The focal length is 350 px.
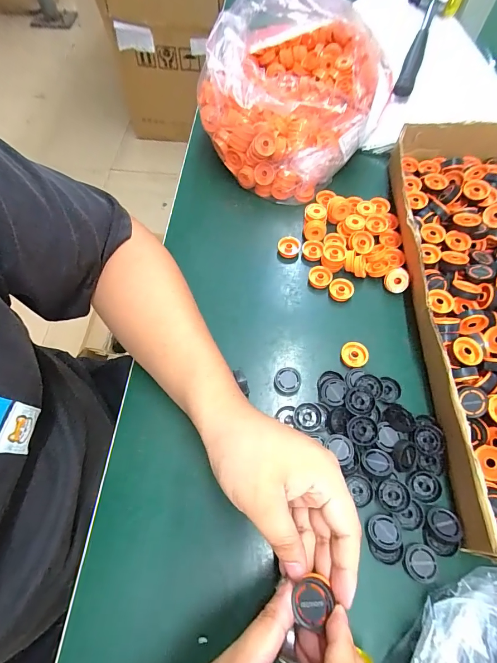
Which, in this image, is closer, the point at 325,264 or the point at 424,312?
the point at 424,312

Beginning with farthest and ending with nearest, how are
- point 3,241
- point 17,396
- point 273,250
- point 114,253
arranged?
point 273,250
point 114,253
point 17,396
point 3,241

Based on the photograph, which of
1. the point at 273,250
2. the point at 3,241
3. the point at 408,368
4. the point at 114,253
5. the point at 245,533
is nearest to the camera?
the point at 3,241

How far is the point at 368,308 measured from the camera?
378mm

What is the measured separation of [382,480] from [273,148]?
1.183 ft

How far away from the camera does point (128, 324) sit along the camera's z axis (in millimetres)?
303

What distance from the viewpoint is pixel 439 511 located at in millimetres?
287

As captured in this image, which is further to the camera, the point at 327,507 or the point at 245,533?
the point at 245,533

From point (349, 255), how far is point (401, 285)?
64 millimetres

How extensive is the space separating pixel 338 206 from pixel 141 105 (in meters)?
1.66

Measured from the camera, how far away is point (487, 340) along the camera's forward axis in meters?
0.32

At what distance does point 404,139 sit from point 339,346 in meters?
0.28

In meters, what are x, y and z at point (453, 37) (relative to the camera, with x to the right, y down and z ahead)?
(0.293, -0.420, 0.491)

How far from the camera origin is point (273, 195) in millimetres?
440

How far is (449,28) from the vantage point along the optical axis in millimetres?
496

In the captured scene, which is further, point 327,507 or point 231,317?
point 231,317

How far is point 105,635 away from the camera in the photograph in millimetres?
256

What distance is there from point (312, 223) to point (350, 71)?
0.22 m

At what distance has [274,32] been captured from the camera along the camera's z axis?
45.6 centimetres

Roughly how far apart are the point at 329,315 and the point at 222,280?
0.13 meters

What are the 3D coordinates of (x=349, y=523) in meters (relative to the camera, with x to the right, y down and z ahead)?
(0.063, 0.120, 0.220)

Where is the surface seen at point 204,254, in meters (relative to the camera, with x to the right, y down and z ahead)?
(-0.055, -0.097, 0.430)

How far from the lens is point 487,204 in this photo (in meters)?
0.38
